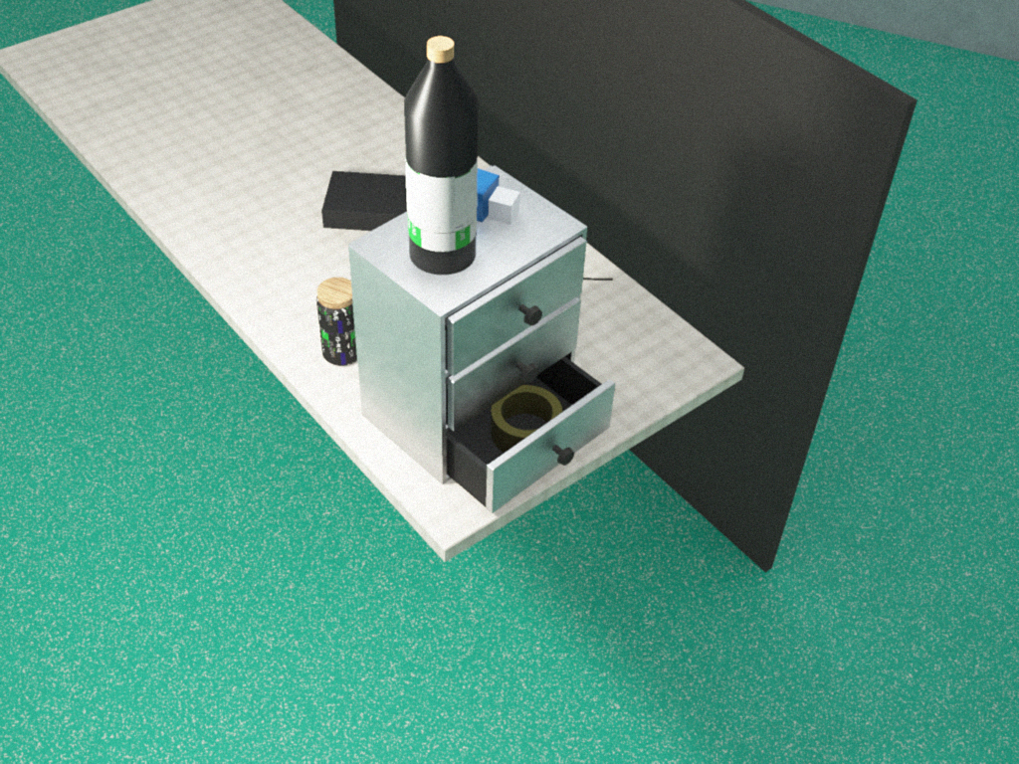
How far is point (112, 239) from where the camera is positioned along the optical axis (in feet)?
10.831

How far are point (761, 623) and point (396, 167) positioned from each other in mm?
1162

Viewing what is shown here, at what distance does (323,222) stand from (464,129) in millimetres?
765

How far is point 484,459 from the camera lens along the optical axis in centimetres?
182.5

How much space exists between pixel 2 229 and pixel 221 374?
83.7cm

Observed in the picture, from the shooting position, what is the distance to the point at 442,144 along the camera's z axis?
4.825 ft

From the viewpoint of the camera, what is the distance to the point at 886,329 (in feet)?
10.336

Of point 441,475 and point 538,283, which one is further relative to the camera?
point 441,475

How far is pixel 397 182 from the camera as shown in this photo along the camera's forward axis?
7.299ft

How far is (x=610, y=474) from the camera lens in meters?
2.797

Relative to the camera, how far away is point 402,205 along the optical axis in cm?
218.0

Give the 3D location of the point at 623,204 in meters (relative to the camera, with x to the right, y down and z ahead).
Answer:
(0.223, -0.347, 2.450)

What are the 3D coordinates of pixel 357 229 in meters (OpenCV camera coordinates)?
(-0.265, -0.267, 2.190)

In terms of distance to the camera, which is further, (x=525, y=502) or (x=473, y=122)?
(x=525, y=502)

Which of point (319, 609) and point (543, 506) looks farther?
point (543, 506)

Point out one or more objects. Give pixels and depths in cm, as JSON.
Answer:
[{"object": "box", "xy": [363, 200], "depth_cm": 218.7}, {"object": "cube", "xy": [504, 205], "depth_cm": 167.3}]

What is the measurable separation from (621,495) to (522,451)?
107.2 cm

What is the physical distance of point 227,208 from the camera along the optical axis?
2224 mm
